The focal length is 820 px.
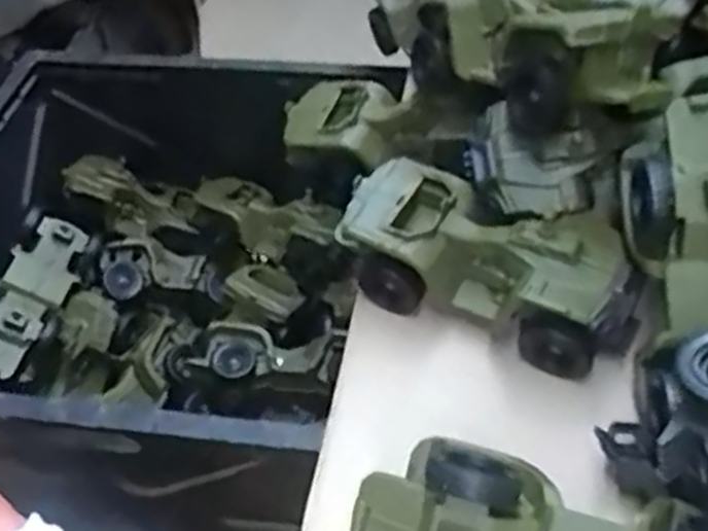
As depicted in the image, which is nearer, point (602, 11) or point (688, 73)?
point (602, 11)

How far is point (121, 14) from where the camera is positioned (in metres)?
1.63

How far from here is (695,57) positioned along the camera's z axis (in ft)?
1.69

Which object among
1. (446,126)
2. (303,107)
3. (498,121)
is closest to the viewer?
(498,121)

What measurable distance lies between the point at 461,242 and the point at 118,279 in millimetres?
469

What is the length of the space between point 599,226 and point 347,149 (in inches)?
8.02

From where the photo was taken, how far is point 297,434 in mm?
548

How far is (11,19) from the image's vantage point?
1.31 meters

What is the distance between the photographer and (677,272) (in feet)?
1.49

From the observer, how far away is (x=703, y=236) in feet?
1.44

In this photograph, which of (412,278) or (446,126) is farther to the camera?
(446,126)

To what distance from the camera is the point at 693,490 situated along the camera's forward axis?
1.260 ft

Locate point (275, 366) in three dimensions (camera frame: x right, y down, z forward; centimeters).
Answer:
(-7.6, 9.8, 78.9)

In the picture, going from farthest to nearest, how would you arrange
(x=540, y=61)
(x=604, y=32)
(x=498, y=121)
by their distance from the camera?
(x=498, y=121), (x=540, y=61), (x=604, y=32)

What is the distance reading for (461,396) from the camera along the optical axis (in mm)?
514

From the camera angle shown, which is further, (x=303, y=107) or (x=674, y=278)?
(x=303, y=107)

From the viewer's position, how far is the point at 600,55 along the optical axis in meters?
0.44

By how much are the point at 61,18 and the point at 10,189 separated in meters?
0.69

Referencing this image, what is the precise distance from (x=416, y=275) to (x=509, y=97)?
4.82 inches

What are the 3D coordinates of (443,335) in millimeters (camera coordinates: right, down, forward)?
(60, 47, 552)

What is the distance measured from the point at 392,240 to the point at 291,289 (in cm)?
36.7

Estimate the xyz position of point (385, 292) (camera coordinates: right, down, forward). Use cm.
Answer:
(2.1, 1.8, 54.4)

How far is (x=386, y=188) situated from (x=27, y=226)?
46.5 cm
